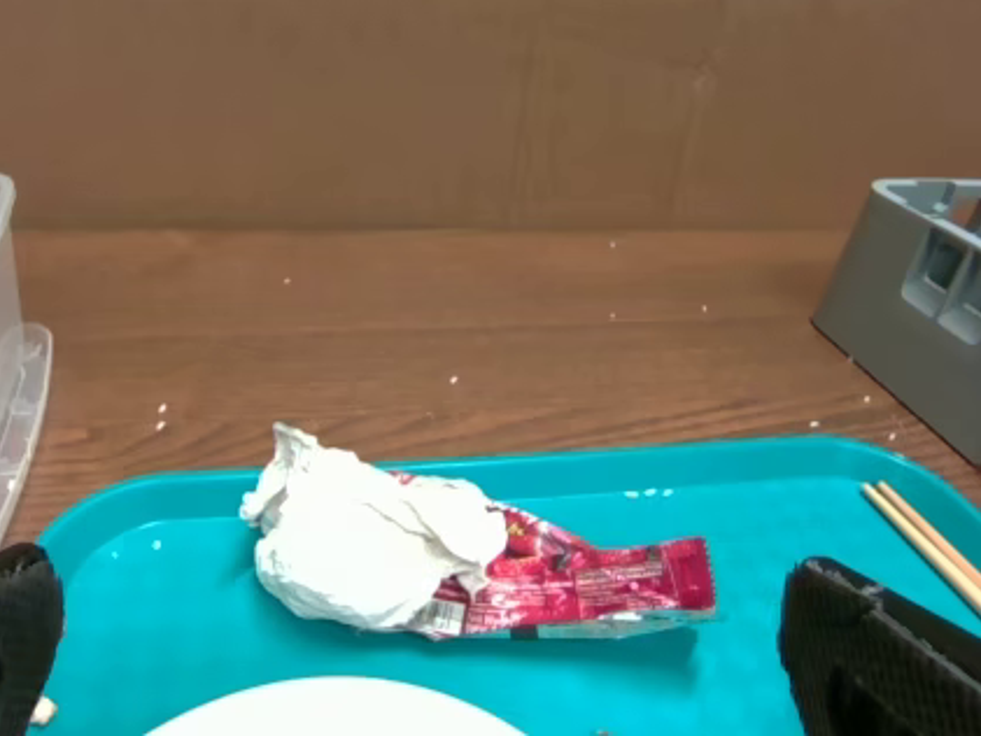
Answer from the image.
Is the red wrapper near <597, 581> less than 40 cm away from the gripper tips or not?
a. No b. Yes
b. Yes

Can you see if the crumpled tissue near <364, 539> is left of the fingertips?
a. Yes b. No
a. Yes

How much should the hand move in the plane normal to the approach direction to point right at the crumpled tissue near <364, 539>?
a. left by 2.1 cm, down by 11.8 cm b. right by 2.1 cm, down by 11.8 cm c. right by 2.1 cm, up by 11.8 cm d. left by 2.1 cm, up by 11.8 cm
a. left by 2.1 cm, down by 11.8 cm

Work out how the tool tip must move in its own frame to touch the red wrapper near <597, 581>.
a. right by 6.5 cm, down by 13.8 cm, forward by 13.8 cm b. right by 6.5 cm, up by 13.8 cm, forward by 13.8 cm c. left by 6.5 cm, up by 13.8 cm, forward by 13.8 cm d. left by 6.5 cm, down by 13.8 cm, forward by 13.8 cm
a. right by 6.5 cm, down by 13.8 cm, forward by 13.8 cm

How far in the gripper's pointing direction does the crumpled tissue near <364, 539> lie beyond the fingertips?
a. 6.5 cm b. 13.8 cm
b. 13.8 cm

